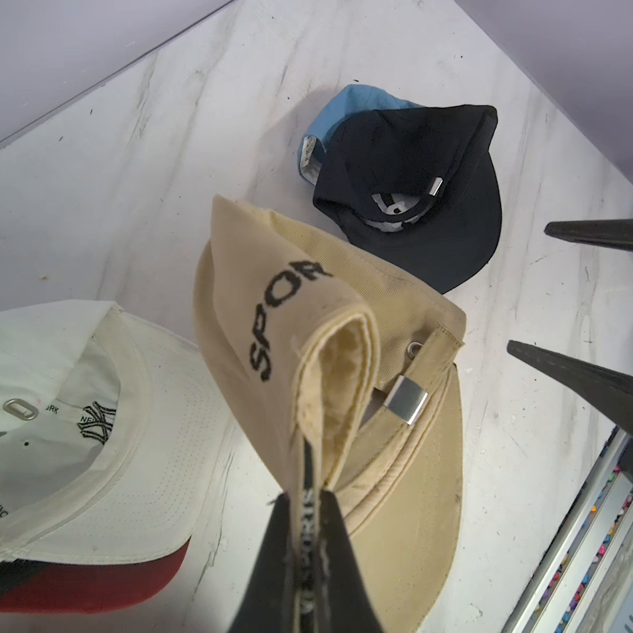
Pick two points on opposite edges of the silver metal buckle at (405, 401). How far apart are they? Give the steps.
Actual size ≈ 2.1 cm
Edge pixels: (397, 416), (416, 383)
Size in the image = √((416 - 397)² + (416 - 383)²) = 38 px
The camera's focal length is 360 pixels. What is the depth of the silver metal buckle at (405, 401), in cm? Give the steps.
Depth = focal length × actual size / size in the image = 360 × 2.1 / 38 = 19.9 cm
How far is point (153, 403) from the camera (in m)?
0.320
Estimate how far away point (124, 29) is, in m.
0.408
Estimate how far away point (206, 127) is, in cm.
42.4
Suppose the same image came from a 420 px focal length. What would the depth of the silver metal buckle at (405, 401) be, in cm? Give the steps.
Depth = focal length × actual size / size in the image = 420 × 2.1 / 38 = 23.2 cm
